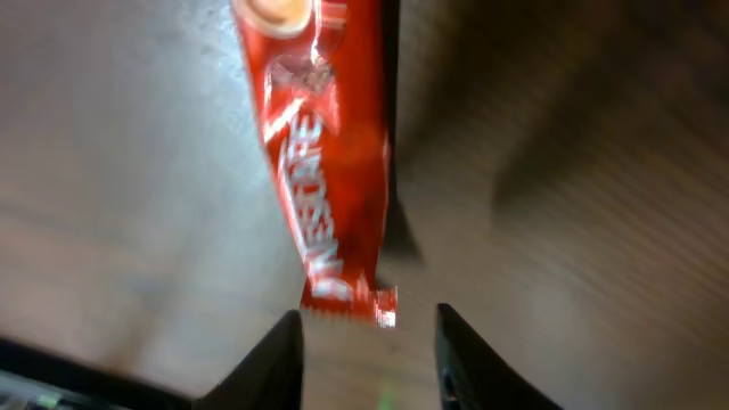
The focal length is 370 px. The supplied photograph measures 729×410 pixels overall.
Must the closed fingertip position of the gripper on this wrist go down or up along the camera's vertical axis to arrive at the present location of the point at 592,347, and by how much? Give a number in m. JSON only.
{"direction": "down", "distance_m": 0.025}

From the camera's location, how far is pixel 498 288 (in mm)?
133

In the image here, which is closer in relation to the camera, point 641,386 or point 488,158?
point 488,158

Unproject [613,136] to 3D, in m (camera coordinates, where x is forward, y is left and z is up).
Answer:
(0.086, -0.059, 0.016)

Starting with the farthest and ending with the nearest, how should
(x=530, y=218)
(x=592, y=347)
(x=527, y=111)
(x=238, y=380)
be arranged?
(x=592, y=347), (x=530, y=218), (x=527, y=111), (x=238, y=380)

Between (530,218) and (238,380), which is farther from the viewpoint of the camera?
(530,218)

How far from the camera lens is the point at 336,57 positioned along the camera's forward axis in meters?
0.07

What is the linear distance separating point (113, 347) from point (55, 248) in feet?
0.37

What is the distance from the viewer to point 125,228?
5.58 inches

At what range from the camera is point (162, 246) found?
14.7 centimetres

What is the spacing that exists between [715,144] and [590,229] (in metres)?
0.04

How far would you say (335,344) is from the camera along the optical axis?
18.5 centimetres

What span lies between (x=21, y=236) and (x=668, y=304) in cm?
25.5

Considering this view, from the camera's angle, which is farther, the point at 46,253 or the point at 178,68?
the point at 46,253

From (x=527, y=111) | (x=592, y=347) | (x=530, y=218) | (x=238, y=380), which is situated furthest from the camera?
(x=592, y=347)

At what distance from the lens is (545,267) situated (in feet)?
0.40

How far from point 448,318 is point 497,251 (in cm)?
4.6

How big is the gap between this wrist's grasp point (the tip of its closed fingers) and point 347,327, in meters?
0.08

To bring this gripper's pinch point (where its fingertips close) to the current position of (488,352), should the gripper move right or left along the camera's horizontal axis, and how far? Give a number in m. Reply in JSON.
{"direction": "right", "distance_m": 0.024}

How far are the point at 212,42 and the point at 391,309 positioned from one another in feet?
0.33

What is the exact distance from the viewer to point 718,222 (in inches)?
3.89

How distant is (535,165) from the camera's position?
95 mm

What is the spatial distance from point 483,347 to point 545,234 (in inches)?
2.18

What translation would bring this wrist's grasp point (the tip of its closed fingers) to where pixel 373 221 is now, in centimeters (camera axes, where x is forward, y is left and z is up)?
(0.3, -0.3, 3.0)

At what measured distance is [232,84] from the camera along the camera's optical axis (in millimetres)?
92

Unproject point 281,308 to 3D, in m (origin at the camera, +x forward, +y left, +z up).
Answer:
(0.167, 0.036, -0.047)

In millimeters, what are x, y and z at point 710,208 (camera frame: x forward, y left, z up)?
(96, -92, -1)
